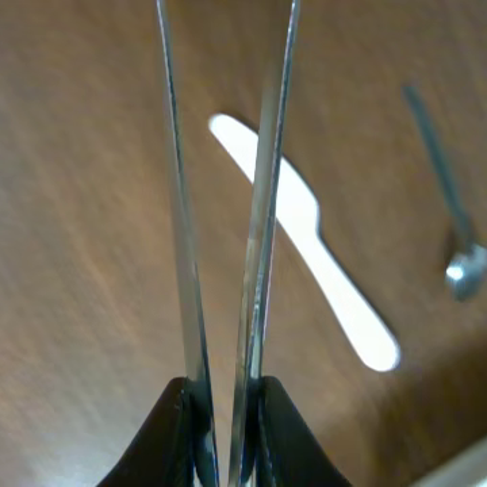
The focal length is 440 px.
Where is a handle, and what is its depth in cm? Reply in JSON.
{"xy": [369, 337], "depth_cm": 26.3}
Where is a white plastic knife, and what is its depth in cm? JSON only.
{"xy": [298, 209], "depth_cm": 24.5}
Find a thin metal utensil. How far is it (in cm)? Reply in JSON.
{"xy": [468, 263], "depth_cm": 27.3}
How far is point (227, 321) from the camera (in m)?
0.243
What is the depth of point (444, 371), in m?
0.278
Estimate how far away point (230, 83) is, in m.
0.230
